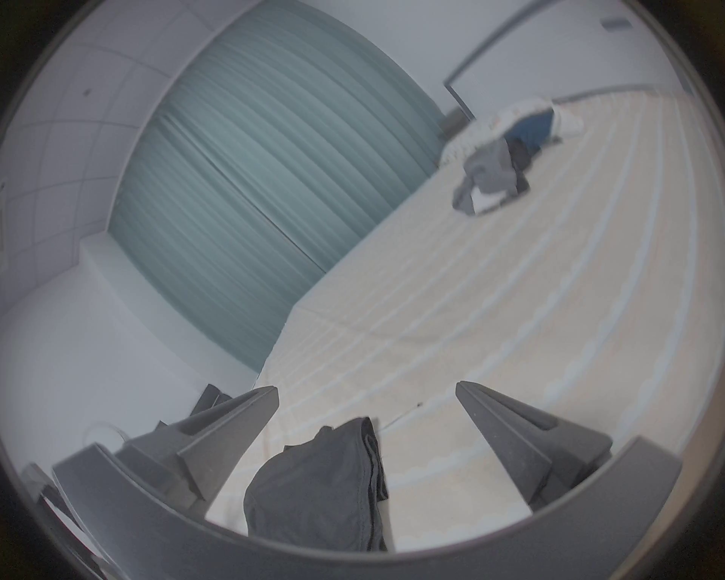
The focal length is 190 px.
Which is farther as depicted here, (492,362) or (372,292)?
(372,292)

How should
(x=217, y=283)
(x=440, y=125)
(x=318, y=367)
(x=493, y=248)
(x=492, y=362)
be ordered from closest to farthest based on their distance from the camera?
(x=492, y=362) → (x=493, y=248) → (x=318, y=367) → (x=440, y=125) → (x=217, y=283)

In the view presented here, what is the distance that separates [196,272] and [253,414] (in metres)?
2.25

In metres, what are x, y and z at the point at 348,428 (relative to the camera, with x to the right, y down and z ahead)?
(-0.020, 0.204, 0.255)

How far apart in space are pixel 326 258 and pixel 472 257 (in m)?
1.44

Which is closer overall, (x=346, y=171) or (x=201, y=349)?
(x=346, y=171)

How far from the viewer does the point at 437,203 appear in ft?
2.29

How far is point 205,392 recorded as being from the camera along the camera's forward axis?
5.082 feet

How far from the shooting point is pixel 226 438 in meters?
0.05

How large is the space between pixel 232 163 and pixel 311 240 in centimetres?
96.2

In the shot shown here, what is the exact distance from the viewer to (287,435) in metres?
0.37

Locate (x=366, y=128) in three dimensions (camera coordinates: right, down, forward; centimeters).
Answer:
(3.6, -125.7, 125.1)

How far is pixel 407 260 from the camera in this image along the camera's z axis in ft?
1.83

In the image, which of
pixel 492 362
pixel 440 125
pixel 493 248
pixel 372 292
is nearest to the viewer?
pixel 492 362

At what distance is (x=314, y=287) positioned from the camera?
1.33 metres

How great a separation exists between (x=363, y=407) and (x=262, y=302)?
179.6cm

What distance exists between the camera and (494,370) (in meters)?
0.19

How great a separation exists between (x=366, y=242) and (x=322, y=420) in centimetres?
95.5

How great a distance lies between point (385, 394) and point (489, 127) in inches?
42.71

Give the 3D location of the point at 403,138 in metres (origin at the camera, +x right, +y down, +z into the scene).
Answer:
(0.329, -1.214, 1.301)

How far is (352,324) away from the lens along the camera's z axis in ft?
1.76

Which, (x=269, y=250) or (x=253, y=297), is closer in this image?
(x=269, y=250)

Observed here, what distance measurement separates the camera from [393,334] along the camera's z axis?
1.240 ft
